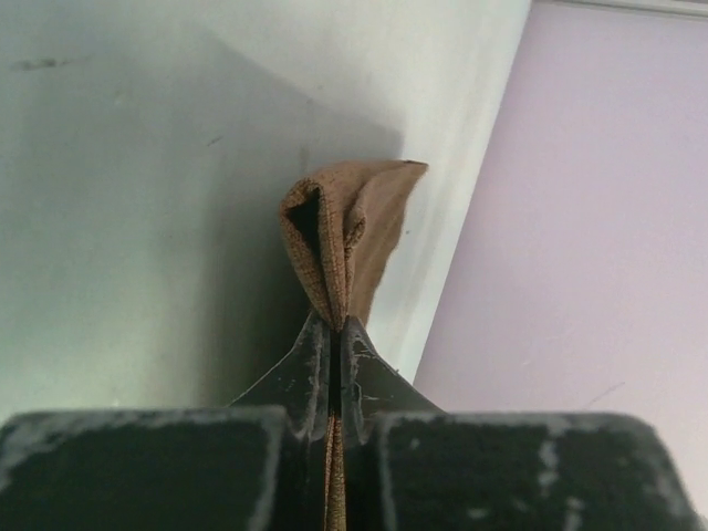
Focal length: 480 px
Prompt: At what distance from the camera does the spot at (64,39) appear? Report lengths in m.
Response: 0.096 meters

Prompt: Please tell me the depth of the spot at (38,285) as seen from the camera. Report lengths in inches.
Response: 4.2 inches

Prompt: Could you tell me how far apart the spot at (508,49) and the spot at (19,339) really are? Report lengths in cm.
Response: 68.9 centimeters

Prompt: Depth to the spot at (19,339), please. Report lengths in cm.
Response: 10.7 centimeters

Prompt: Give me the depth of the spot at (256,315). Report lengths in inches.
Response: 8.3 inches

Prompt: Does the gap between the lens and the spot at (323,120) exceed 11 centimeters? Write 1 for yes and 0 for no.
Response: 1

